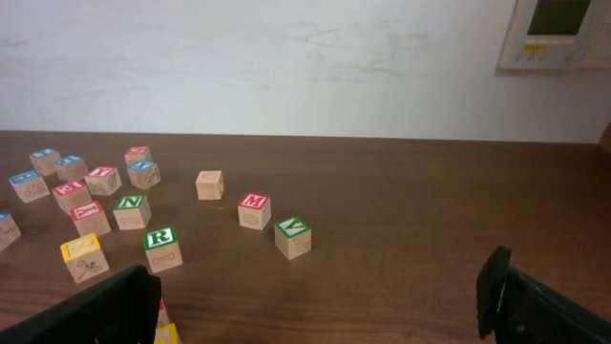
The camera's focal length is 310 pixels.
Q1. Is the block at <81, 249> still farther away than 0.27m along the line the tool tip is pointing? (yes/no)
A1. no

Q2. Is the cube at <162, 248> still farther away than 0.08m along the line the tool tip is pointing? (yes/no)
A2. yes

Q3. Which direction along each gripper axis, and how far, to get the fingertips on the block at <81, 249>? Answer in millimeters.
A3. 220mm to the left, 126mm down, 170mm forward

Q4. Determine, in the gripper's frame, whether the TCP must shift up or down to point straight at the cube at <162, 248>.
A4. down

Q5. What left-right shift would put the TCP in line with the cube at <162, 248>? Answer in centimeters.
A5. 14.2cm to the left

